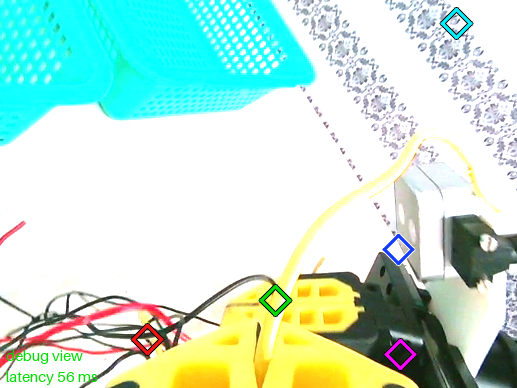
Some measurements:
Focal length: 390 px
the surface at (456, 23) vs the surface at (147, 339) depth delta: 11.3 inches.
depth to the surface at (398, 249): 23.8 inches.
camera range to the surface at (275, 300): 2.9 inches.
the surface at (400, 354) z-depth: 6.3 inches.
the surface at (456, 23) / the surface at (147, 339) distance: 23.5 inches.
